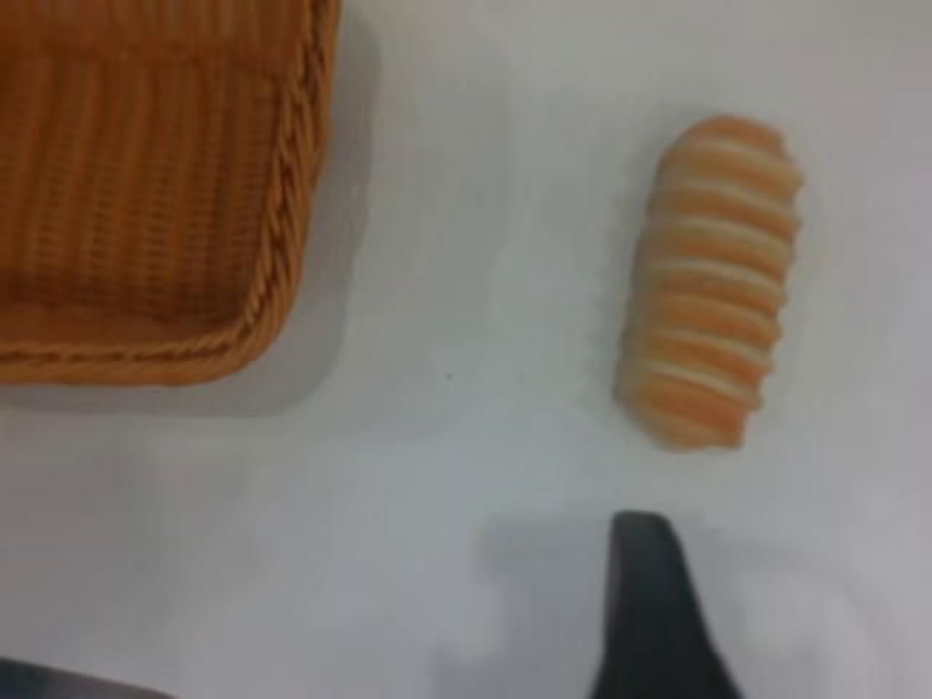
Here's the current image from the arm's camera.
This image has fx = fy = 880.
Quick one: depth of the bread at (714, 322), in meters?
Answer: 0.349
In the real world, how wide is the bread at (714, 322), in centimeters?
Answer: 6.2
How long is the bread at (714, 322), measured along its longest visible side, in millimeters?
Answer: 144
